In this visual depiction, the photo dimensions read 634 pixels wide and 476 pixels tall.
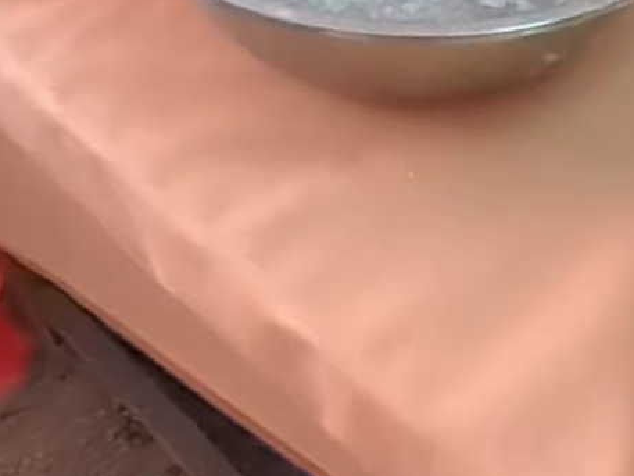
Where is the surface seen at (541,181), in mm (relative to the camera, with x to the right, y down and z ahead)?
(121, -31, 458)

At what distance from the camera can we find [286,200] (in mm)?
452

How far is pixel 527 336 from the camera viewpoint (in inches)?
15.28

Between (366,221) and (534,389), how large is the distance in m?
0.118

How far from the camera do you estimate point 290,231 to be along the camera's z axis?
1.442ft

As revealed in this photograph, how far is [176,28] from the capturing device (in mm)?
537

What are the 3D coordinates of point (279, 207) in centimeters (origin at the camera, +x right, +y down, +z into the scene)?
(-1.9, -1.6, 44.9)

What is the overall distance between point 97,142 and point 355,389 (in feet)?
0.676

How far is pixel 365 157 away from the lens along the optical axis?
0.471 m

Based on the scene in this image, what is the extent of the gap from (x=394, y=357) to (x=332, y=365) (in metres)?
0.030

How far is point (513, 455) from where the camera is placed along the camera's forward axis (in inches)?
14.28

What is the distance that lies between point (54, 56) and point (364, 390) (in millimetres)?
285

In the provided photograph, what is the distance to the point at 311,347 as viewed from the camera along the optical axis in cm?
41.2

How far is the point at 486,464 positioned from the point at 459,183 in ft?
0.497

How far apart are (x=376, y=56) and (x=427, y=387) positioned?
204 millimetres

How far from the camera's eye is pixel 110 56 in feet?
1.732

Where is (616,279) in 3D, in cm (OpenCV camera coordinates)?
(13.9, 1.9, 39.5)

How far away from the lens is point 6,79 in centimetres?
53.9
